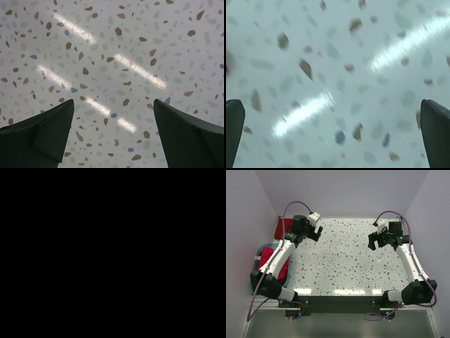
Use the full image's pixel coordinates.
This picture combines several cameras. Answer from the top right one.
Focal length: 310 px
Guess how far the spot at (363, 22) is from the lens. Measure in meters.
About 0.363 m.
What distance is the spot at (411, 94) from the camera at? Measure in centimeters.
About 35.3 cm from the camera.
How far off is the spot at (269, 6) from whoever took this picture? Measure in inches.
Close to 15.0 in.
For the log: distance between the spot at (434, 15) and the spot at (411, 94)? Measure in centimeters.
Roughly 9.7 cm in a straight line.
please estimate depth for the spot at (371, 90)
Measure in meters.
0.359 m, roughly.
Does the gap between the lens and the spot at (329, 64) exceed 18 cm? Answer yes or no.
yes
